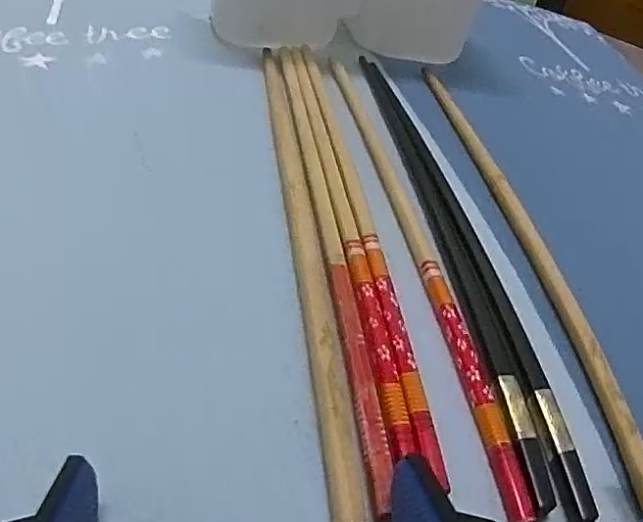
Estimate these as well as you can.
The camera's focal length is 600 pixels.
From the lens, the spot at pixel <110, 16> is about 301 millimetres away.
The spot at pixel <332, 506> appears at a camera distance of 128 millimetres.
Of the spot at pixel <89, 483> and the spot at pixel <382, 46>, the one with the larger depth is the spot at pixel <382, 46>.
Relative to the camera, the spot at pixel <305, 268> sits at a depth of 180 millimetres.
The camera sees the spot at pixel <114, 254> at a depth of 173 millimetres.
